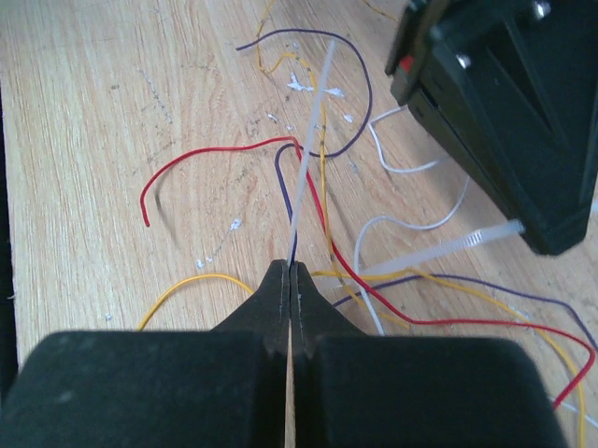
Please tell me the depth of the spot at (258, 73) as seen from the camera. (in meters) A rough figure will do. It's 0.26 meters away.
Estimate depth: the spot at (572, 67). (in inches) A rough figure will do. It's 5 inches away.
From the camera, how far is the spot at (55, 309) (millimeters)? Maybe 179 millimeters.
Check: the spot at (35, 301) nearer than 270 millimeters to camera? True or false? true
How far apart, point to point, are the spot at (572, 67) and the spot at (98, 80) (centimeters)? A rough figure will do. That's roughly 26 centimeters.
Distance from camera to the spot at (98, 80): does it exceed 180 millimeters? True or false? true
